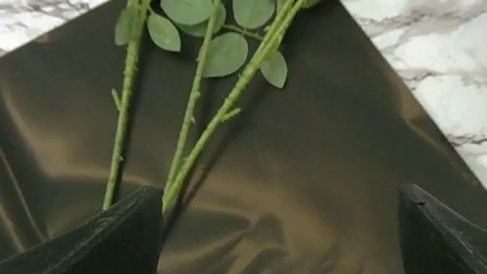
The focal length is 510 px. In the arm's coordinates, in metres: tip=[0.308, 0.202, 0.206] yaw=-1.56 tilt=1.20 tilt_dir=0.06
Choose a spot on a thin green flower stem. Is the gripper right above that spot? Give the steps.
Thin green flower stem: pixel (194, 97)
Spot straight below the gripper: (328, 255)
Gap right in the image ≈ -0.087 m
Gap up in the image ≈ 0.105 m
Image right, in the arm's axes = (cos(yaw), sin(yaw)) = (cos(-1.56), sin(-1.56)) = (0.011, -1.000)
Image up, in the arm's axes = (-sin(yaw), cos(yaw)) = (1.000, 0.011)
Move = gap right * image right + gap up * image up = -0.087 * (0.011, -1.000) + 0.105 * (1.000, 0.011) = (0.104, 0.088) m
Target = tip + move = (0.308, 0.202) + (0.104, 0.088) = (0.412, 0.290) m
Distance to move = sqrt(0.104^2 + 0.088^2) = 0.136 m
Lined up (within 0.02 m)? 0.136 >= 0.02, so no
